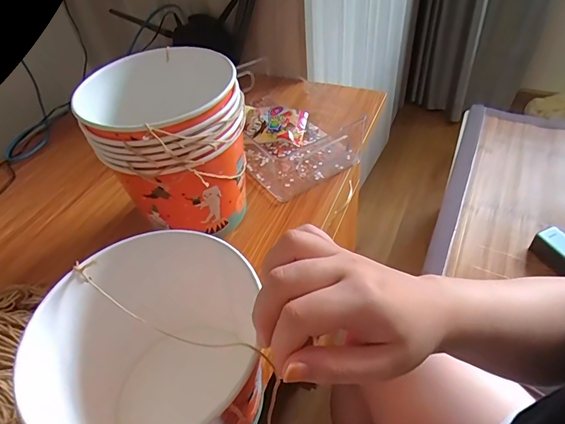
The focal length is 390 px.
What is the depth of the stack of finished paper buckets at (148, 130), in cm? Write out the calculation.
Edges: (166, 47), (166, 228)
Real span ≈ 21.2 cm
Apparent span = 228 − 47 = 181 px
Distance from the camera = focal length × real span / apparent span = 390 × 21.2 / 181 = 45.7 cm
